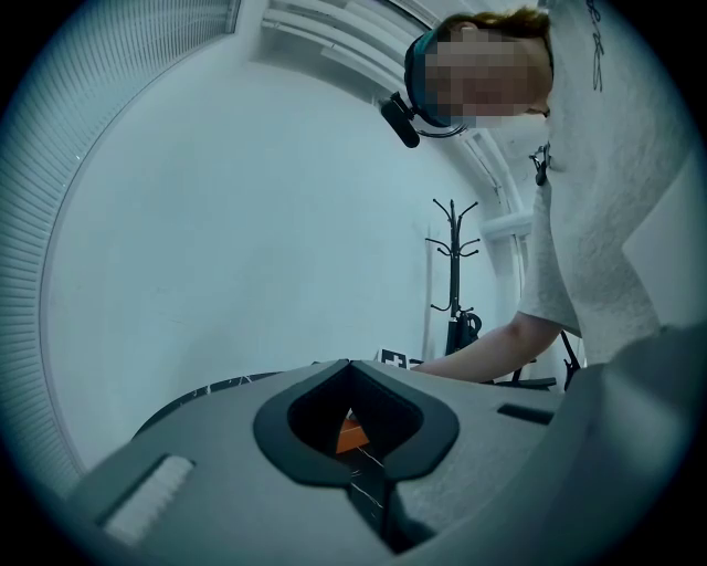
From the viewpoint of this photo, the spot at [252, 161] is 59 cm away.
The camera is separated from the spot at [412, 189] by 106 cm.
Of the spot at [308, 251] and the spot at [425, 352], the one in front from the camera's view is the spot at [308, 251].
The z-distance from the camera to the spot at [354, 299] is 77 cm.
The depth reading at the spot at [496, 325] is 168 cm.
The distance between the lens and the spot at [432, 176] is 124 cm.
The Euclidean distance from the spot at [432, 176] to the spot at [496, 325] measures 191 cm.
